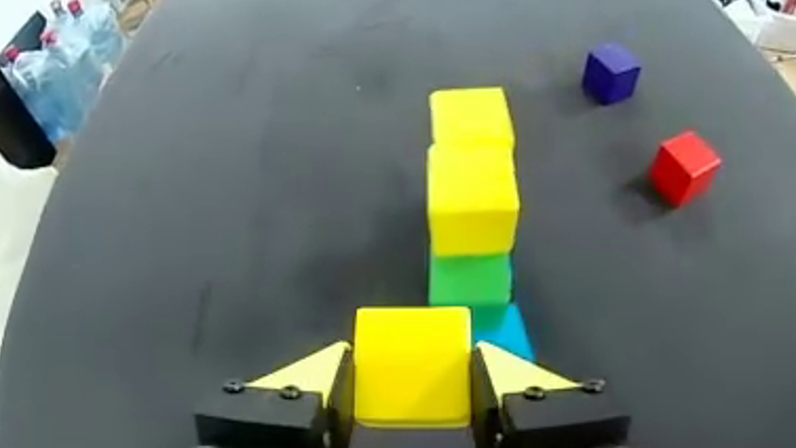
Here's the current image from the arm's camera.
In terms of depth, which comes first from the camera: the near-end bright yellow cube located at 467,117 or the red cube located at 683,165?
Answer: near-end bright yellow cube
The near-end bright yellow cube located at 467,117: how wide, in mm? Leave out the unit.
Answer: 31
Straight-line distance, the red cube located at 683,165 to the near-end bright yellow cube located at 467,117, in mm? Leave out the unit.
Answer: 145
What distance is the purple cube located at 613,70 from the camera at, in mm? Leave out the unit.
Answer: 279
